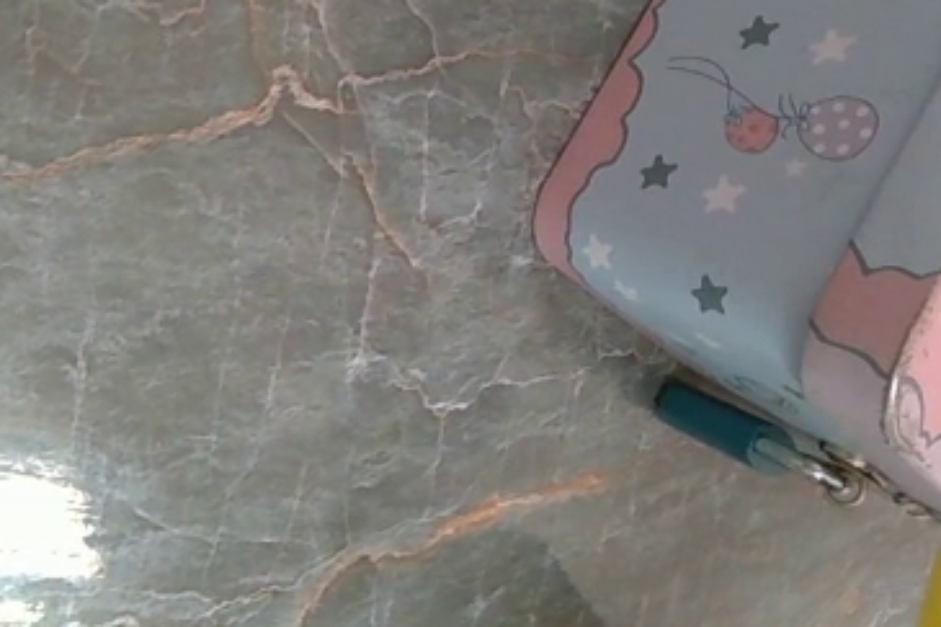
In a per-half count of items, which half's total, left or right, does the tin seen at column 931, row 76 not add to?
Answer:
left
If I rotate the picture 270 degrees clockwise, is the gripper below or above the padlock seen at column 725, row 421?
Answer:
below
